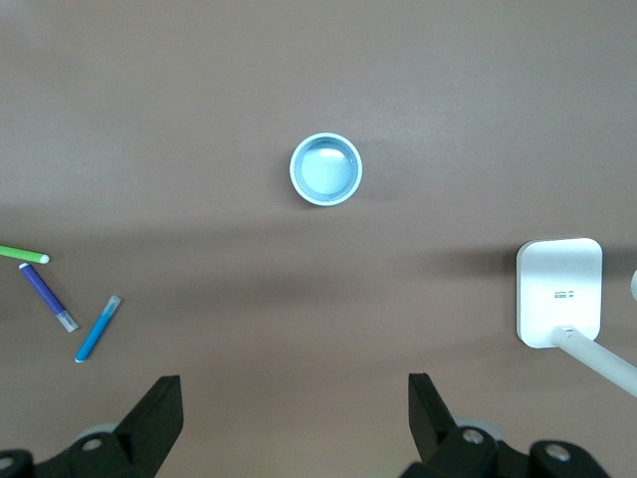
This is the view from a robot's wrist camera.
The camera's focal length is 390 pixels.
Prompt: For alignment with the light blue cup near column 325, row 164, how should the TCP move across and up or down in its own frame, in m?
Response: It's 0.022 m to the right and 0.123 m up in the gripper's frame.

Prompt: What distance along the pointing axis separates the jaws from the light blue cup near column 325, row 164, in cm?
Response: 42.1 cm from the fingertips.

